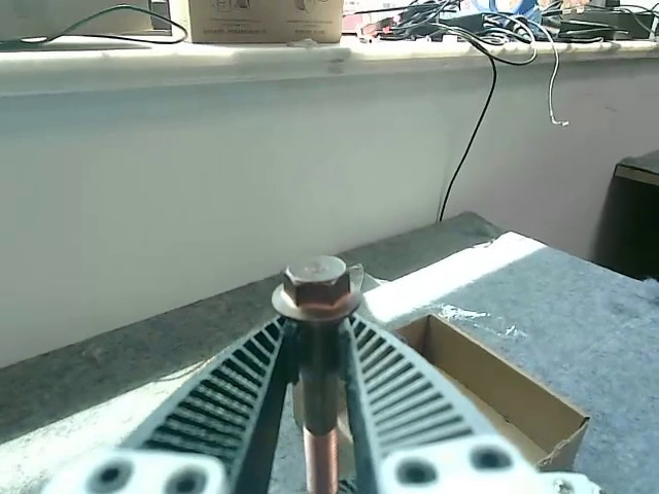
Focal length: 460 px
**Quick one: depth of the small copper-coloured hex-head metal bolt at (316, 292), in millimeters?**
Maybe 112 millimeters.

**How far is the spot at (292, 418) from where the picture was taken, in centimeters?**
It's 38.2 centimeters away.

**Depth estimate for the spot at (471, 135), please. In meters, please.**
Around 0.746 meters.

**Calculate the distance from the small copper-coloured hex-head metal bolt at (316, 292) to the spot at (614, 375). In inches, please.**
About 17.3 inches.

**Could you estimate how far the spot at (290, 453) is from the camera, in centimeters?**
About 35.2 centimeters from the camera.

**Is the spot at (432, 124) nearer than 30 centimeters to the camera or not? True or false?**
False

